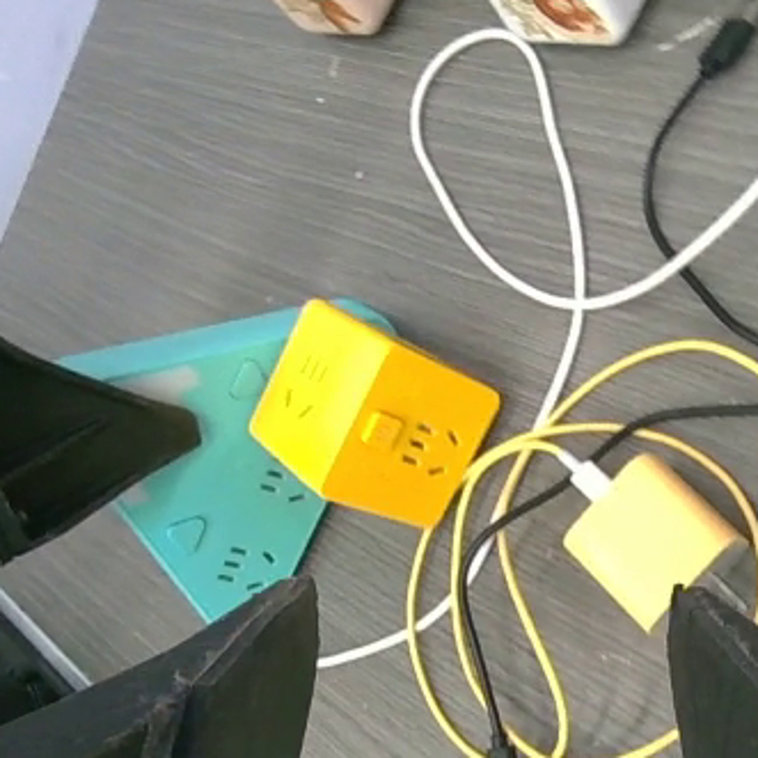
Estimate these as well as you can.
1. Left or right: which way does the pale yellow plug @ column 649, row 537 travel to reach the yellow socket cube @ column 369, row 420 in this shot?
[A] left [B] right
[A] left
2. In the image, to move the pale yellow plug @ column 649, row 537 to the yellow socket cube @ column 369, row 420, is the direction down or up?
[A] down [B] up
[B] up
3. After a forward step of 20 centimetres, would the gripper's fingertips sit beyond the pale yellow plug @ column 649, row 537?
[A] Yes [B] No
[A] Yes
